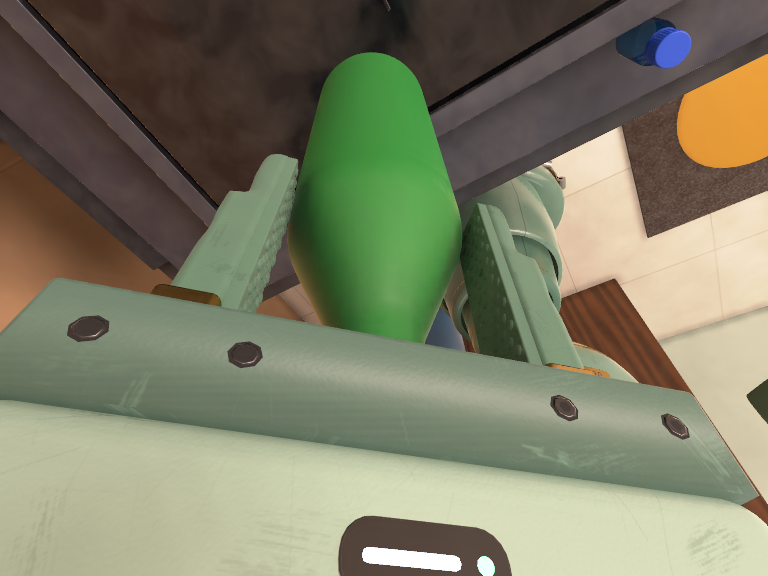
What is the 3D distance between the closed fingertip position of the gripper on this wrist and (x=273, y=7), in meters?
0.32

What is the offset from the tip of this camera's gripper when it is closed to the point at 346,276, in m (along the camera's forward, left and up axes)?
(-0.035, 0.010, -0.027)

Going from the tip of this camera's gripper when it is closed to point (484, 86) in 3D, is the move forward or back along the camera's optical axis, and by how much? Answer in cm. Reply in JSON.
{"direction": "forward", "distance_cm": 25.3}

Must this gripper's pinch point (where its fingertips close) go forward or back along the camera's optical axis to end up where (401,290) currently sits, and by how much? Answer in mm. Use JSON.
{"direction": "back", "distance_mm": 37}

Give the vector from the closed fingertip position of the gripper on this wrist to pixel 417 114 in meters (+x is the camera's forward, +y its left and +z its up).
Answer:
(0.030, -0.015, 0.045)

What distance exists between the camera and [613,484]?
0.06 meters

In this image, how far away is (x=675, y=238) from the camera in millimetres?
1544

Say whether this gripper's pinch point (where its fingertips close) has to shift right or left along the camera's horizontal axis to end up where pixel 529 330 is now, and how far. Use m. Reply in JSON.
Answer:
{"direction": "right", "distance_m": 0.036}

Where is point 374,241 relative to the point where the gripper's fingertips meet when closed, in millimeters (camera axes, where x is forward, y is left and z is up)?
(-33, 3, -17)

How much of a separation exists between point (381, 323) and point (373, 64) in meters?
0.17

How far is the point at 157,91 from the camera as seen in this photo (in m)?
0.41

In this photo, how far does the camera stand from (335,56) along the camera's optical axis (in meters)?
0.39

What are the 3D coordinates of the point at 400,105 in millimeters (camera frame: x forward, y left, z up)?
(175, -7, 77)

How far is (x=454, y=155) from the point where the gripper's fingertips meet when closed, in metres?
0.35

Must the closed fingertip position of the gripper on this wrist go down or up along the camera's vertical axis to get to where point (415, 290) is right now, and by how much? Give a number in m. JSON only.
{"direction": "down", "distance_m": 0.030}

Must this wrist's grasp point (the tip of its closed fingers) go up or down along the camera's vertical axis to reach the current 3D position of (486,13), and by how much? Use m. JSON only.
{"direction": "up", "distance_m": 0.211}

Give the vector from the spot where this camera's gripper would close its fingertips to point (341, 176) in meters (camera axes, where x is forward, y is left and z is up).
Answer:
(-0.021, 0.013, 0.005)

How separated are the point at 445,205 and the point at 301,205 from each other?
47mm

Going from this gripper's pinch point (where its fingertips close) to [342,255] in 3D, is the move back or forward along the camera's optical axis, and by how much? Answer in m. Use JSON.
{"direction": "back", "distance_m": 0.032}
